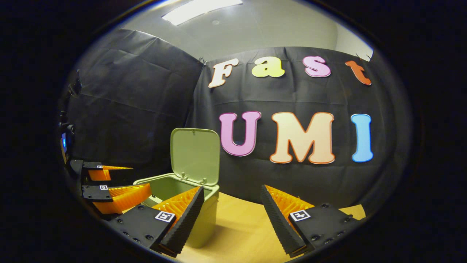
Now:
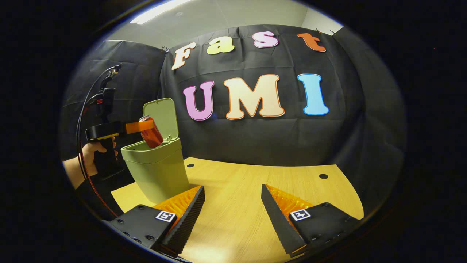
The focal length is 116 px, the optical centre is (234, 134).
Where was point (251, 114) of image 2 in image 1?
[300, 159]
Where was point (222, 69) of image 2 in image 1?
[270, 98]
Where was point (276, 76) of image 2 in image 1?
[331, 116]
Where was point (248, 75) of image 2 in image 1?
[300, 110]
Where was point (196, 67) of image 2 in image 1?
[238, 90]
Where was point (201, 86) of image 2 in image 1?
[244, 115]
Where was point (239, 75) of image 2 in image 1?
[291, 110]
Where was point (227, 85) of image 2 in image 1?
[276, 120]
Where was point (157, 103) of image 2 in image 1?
[193, 132]
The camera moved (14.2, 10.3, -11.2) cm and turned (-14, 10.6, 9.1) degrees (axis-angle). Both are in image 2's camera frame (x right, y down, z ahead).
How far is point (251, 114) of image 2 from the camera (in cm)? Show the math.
Match in image 1: (300, 159)
Lens distortion: too large to triangulate
Depth ~ 71.2 cm
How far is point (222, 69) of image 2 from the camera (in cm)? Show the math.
Match in image 1: (270, 98)
Lens distortion: too large to triangulate
Depth ~ 71.7 cm
